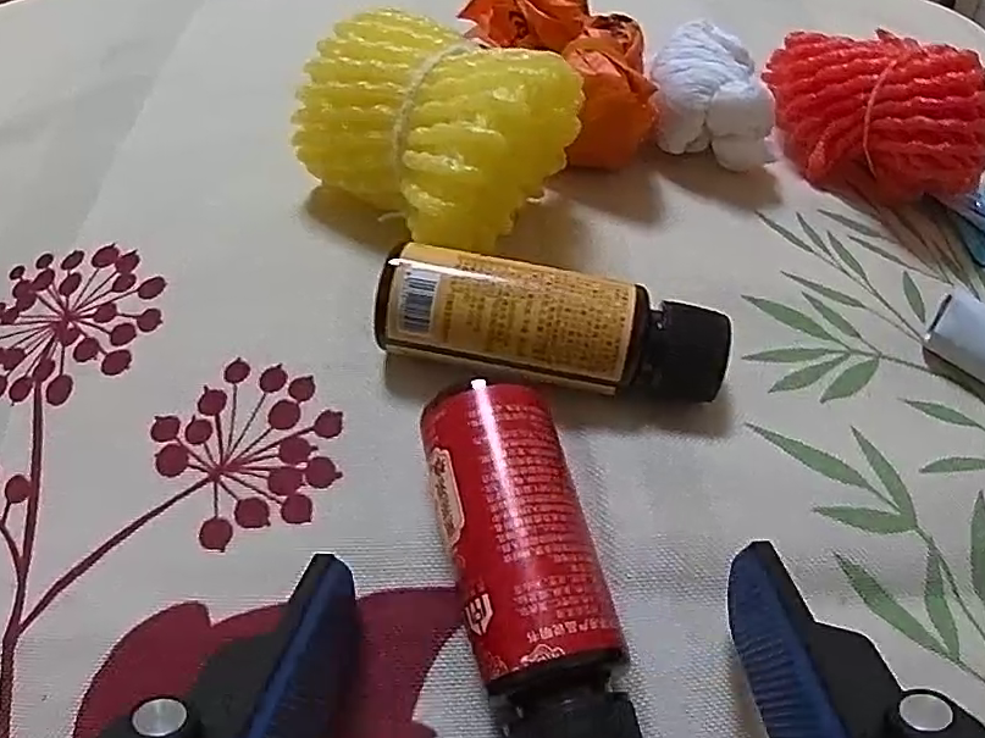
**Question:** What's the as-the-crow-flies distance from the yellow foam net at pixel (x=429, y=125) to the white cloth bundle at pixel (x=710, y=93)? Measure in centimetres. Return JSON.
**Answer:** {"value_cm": 8.6}

